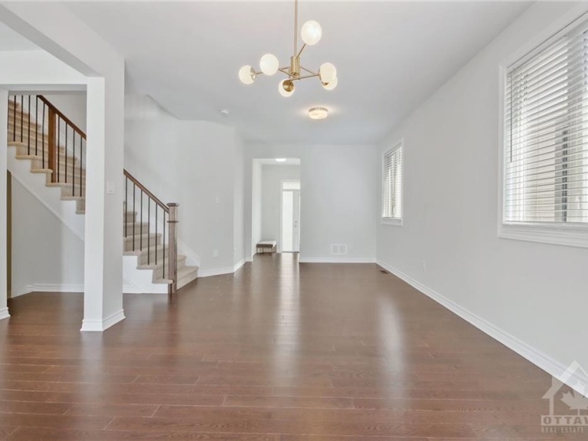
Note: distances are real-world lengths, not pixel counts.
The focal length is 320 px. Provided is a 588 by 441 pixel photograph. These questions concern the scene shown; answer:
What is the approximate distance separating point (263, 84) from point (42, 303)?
3.69m

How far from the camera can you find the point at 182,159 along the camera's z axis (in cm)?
561

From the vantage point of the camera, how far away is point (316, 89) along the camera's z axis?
13.1ft

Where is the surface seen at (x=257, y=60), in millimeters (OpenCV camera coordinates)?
(-378, -1630, 3248)

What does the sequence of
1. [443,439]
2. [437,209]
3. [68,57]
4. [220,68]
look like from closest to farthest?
[443,439], [68,57], [220,68], [437,209]

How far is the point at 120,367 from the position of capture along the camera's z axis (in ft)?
7.23

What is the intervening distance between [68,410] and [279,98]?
12.7ft

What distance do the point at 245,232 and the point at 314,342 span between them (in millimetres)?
4840

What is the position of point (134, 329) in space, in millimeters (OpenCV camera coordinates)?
(-1481, 1009, 2949)

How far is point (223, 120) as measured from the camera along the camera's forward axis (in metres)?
5.48

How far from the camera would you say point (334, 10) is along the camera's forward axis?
2.43 metres

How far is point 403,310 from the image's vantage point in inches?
143

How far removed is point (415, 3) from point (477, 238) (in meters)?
2.12

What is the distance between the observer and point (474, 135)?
3168 mm

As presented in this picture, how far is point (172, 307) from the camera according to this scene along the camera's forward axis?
3.69 meters

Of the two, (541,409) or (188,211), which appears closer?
(541,409)

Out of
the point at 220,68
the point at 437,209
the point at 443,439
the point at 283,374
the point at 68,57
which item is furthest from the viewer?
the point at 437,209

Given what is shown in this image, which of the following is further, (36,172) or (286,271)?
(286,271)

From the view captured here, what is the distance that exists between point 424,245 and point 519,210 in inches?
75.7

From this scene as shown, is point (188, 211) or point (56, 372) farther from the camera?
point (188, 211)

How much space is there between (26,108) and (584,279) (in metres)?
7.11

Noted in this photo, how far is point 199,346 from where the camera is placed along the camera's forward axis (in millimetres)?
2570

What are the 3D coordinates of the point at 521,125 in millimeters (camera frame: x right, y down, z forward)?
(1807, -754, 2549)
